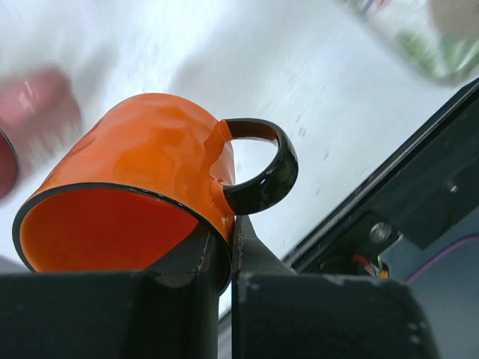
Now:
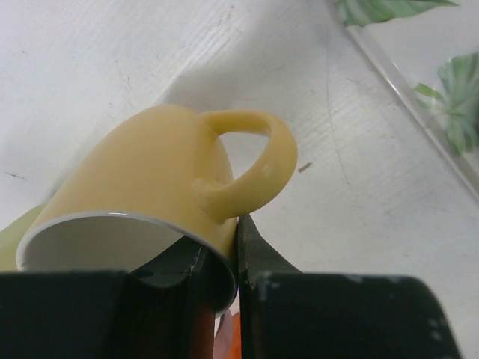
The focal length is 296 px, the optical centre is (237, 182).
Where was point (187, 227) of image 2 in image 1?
moved
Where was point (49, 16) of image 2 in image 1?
out of view
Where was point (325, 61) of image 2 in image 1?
out of view
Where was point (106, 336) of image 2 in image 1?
on the gripper
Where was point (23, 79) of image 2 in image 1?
out of view
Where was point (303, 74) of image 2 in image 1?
out of view
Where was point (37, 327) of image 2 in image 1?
on the gripper
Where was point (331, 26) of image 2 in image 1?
out of view
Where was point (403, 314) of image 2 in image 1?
on the gripper
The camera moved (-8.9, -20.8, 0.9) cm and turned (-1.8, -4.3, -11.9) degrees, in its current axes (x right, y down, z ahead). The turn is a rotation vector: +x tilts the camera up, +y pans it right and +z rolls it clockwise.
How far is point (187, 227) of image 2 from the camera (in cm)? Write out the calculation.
Same point in image 1: it moved, so can't triangulate
Depth by eye ≈ 9.6 cm
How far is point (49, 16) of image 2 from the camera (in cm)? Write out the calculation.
Same point in image 1: out of view, so can't triangulate
Depth by eye ≈ 19.7 cm
